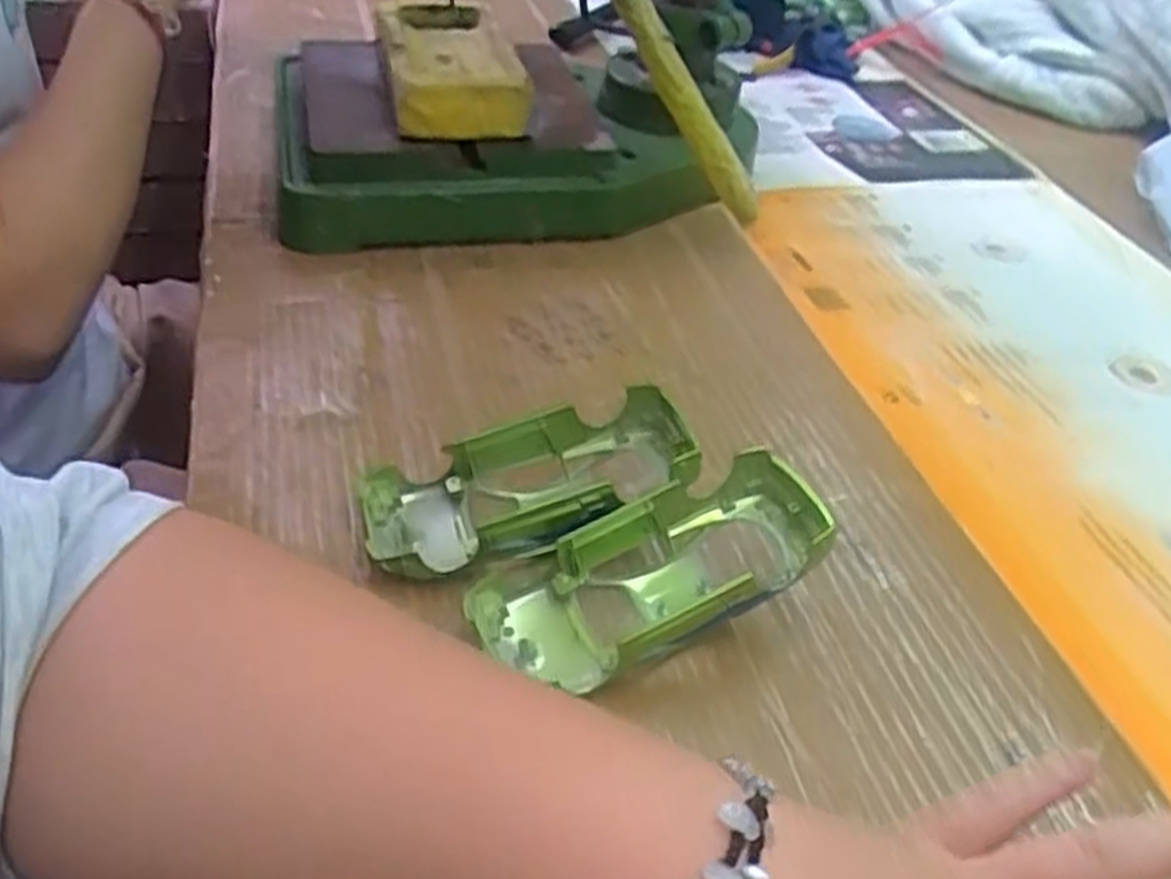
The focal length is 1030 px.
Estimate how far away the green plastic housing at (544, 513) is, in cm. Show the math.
Endpoints: (363, 541), (688, 431)
Physical span ~ 13.5 cm
Apparent span = sqrt((688 - 363)**2 + (541 - 431)**2) = 343 px
Distance = focal length * physical span / apparent span = 1030 * 13.5 / 343 = 40.5 cm
